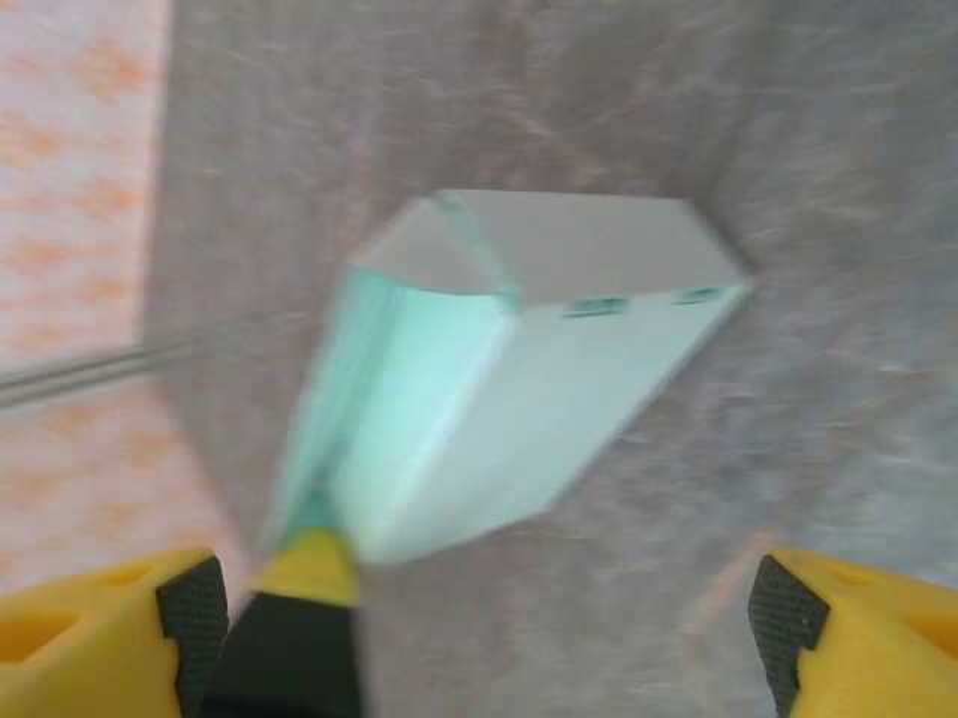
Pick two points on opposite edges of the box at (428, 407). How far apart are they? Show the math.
Real span: about 17.0 cm
Edges: (317, 525), (628, 198)
Span in the image = sqrt((628 - 317)^2 + (525 - 198)^2) = 451 px
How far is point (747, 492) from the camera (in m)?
0.22
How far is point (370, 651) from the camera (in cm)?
48.7
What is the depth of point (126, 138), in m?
0.52
